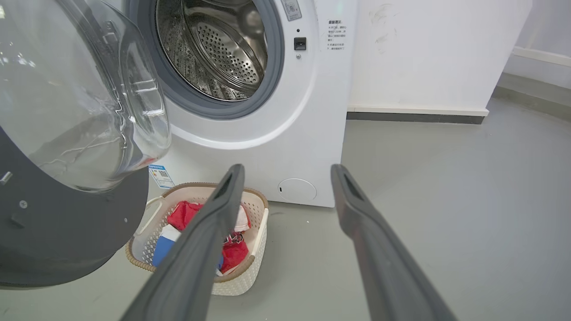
The picture puts the spot at x=216, y=22 at a depth of 76.1 cm.
In camera coordinates, the spot at x=482, y=54 has a depth of 84.2 cm.
The segment joining the spot at x=71, y=225 and the spot at x=110, y=182 has a length of 5.8 cm.
From the viewpoint of this photo, the spot at x=71, y=225 is 18.6 cm away.
The estimated depth of the spot at x=200, y=100 from the camera is 56.9 cm.
Of the spot at x=517, y=234 and the spot at x=390, y=130, the more remote from the camera is the spot at x=390, y=130.
